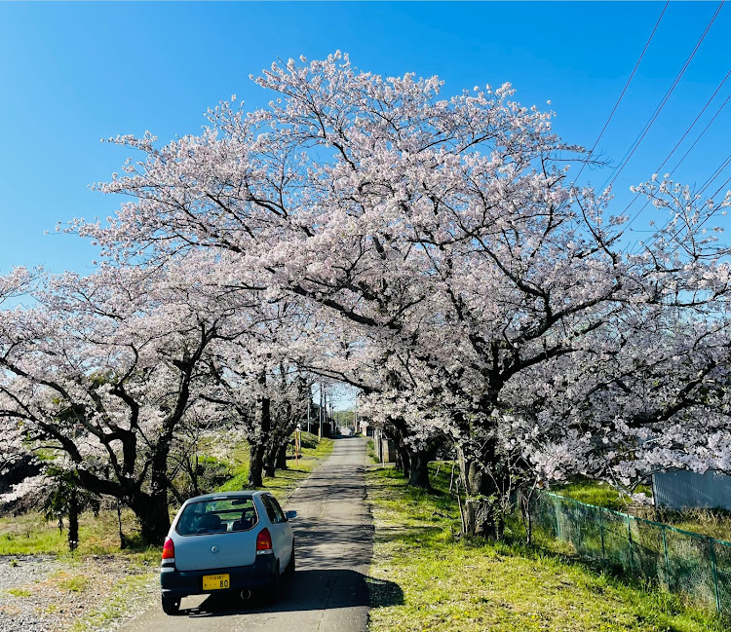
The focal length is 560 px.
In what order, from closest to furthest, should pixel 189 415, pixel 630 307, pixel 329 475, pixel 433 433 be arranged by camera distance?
pixel 630 307
pixel 433 433
pixel 189 415
pixel 329 475

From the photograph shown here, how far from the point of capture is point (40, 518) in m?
23.0

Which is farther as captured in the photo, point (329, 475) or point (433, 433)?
point (329, 475)

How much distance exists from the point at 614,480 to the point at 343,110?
27.3 ft

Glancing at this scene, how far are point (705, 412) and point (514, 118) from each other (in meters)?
6.26

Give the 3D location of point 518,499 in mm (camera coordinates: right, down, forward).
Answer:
(4267, 5126, 15711)

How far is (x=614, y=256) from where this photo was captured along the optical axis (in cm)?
883

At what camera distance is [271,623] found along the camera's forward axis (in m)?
6.57

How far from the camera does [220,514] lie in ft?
26.0

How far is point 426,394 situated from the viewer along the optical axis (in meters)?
12.3

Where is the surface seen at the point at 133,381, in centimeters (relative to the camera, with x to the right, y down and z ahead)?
(-664, 186, 1603)

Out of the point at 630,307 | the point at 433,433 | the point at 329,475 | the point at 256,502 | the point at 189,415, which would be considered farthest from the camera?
the point at 329,475

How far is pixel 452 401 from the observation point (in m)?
11.2

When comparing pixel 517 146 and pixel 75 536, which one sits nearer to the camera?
pixel 517 146

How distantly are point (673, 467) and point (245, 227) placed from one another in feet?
27.1

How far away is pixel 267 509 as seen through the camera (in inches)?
318

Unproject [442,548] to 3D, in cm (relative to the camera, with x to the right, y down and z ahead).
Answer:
(150, 452, 1090)

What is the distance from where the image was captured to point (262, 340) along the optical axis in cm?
1620

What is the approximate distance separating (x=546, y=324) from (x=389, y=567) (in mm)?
4984

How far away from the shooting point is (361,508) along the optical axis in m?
18.5

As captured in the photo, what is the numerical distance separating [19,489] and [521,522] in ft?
44.7

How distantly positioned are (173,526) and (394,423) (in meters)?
16.3

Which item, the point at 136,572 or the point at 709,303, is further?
the point at 136,572
